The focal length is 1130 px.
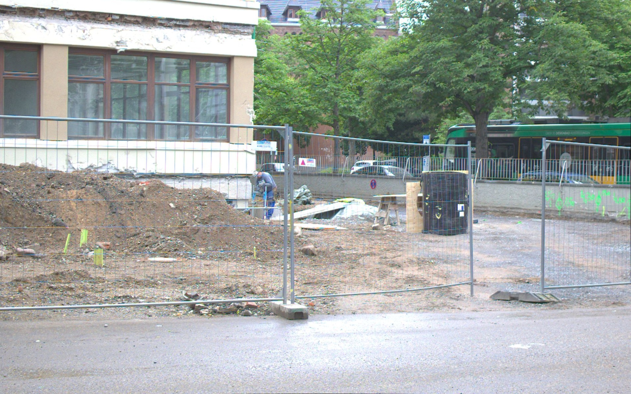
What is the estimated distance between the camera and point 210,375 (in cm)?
866

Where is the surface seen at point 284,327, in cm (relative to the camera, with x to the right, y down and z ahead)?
(-29, 134, 1131)

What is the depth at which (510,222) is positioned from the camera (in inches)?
1222

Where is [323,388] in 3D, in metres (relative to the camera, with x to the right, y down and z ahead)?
(0.07, 1.40, 8.14)

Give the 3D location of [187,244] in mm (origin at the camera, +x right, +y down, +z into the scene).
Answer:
(-2068, 845, 18562)

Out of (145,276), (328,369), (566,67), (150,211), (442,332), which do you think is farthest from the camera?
(566,67)

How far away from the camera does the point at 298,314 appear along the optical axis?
38.1 feet

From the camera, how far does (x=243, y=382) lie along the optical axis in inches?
332

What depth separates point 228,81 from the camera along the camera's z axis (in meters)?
33.4

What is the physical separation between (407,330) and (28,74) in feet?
70.3

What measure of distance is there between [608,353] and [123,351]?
13.9 ft

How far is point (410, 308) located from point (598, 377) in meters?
4.27

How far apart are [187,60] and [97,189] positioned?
1362cm

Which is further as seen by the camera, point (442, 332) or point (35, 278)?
point (35, 278)

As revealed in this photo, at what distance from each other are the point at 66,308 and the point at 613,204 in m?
25.1

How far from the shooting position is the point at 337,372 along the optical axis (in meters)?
8.94

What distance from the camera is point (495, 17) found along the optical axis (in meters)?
42.5

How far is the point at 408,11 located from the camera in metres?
46.4

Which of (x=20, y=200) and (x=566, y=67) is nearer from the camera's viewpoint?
(x=20, y=200)

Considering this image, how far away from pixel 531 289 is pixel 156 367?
8036 mm

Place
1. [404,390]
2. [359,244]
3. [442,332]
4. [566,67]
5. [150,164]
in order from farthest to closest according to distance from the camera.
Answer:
[566,67]
[150,164]
[359,244]
[442,332]
[404,390]

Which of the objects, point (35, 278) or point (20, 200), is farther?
point (20, 200)

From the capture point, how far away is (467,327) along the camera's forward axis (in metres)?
11.4
